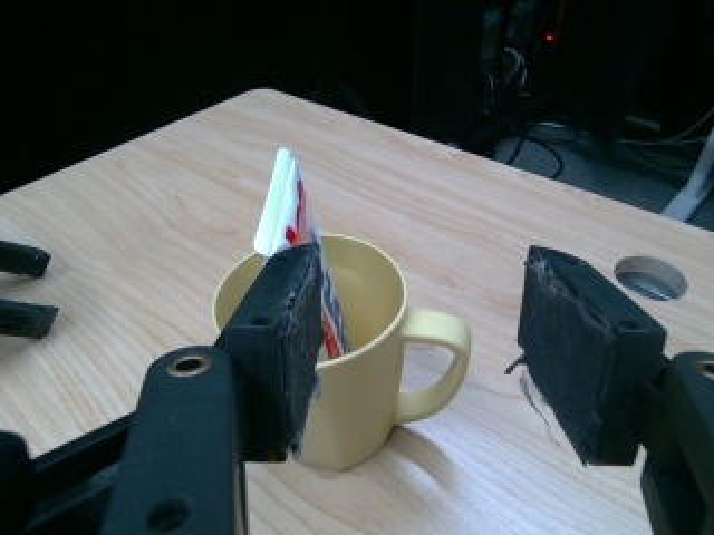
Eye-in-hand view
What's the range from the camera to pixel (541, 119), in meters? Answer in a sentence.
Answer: Looking through the camera, pixel (541, 119) is about 1.87 m away.
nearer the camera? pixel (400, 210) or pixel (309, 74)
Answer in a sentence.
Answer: When pixel (400, 210) and pixel (309, 74) are compared by distance to the camera, the closer is pixel (400, 210).
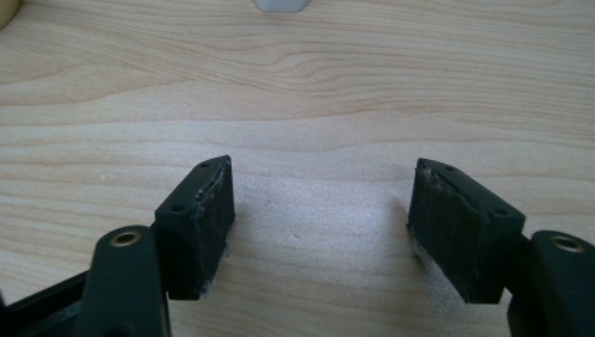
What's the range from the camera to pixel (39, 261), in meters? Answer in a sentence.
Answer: Looking through the camera, pixel (39, 261) is about 0.10 m away.
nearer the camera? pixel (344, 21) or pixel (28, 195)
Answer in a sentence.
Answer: When pixel (344, 21) and pixel (28, 195) are compared by distance to the camera, the closer is pixel (28, 195).
